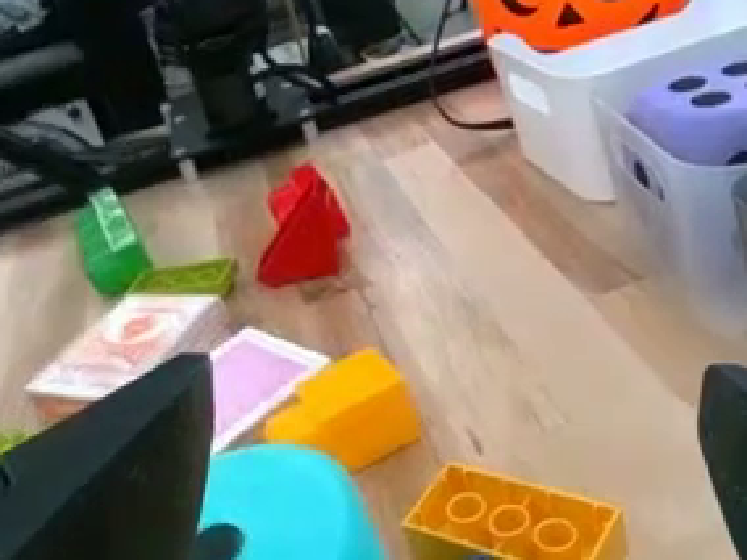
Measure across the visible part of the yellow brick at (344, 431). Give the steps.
Physical span ≈ 4.1 cm
Opposite edges: (316, 375), (362, 466)
Apparent span = √((362 − 316)² + (466 − 375)²) = 102 px
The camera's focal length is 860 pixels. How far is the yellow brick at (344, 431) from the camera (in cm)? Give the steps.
Depth = focal length × physical span / apparent span = 860 × 4.1 / 102 = 34.6 cm
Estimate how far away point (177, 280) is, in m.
0.51
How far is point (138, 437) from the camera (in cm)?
8.2
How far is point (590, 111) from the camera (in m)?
0.46
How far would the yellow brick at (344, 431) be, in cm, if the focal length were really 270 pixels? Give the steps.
Depth = focal length × physical span / apparent span = 270 × 4.1 / 102 = 10.9 cm
